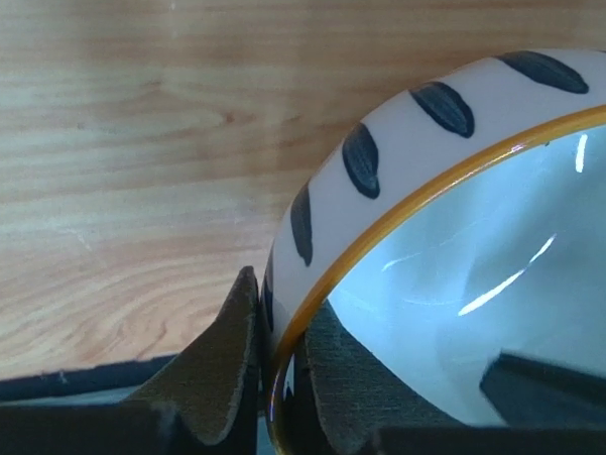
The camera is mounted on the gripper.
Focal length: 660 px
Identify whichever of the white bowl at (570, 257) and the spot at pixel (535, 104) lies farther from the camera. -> The white bowl at (570, 257) sits farther back.
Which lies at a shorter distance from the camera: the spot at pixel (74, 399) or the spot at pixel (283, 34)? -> Should be the spot at pixel (283, 34).
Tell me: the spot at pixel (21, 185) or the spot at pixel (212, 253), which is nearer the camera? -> The spot at pixel (21, 185), it seems.
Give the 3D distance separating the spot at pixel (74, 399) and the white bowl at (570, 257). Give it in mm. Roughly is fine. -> About 150 millimeters apart.
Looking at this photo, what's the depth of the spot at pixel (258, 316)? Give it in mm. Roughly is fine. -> I'd say 123 millimeters.
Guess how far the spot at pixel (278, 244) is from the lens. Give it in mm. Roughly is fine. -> The camera is 124 millimeters from the spot at pixel (278, 244).
